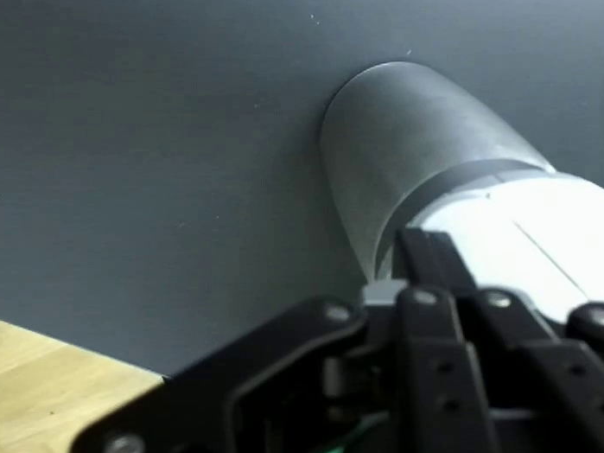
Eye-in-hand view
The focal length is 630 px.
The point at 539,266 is 237 mm above the work surface.
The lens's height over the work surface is 394 mm.
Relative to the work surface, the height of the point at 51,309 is 0 mm.
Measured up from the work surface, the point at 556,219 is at 233 mm.
